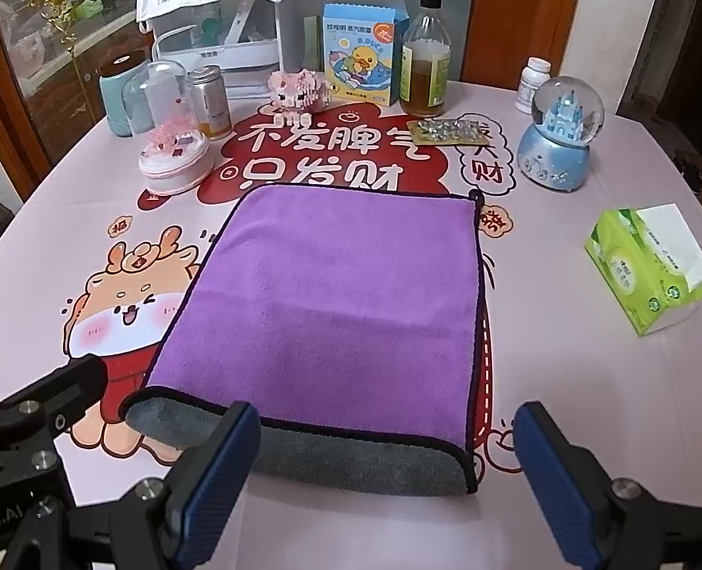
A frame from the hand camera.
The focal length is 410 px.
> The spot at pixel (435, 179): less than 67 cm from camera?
yes
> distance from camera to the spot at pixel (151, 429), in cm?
Roughly 28.8 cm.
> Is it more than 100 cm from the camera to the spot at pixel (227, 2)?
no
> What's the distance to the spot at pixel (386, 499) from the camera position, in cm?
Depth: 27.1 cm.
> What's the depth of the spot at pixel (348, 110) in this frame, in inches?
Somewhere near 24.4 in.
